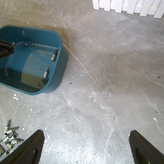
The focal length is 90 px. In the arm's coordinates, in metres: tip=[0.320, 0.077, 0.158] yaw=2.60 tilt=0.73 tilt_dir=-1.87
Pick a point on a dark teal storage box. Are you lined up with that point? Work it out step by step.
Dark teal storage box: at (62, 56)
Going straight down, the gripper lands at: (96, 118)
Error right in the image ≈ -0.084 m
Error up in the image ≈ 0.148 m
Image right, in the arm's axes = (cos(yaw), sin(yaw)) = (cos(2.60), sin(2.60)) = (-0.857, 0.516)
Image up, in the arm's axes = (-sin(yaw), cos(yaw)) = (-0.516, -0.857)
Move = error right × image right + error up × image up = -0.084 × (-0.857, 0.516) + 0.148 × (-0.516, -0.857) = (-0.004, -0.170) m
Goal = tip + move = (0.320, 0.077) + (-0.004, -0.170) = (0.316, -0.093) m
Distance to move = √((-0.004)² + (-0.170)²) = 0.170 m
Lined up (within 0.02 m)? 0.170 ≥ 0.02, so no
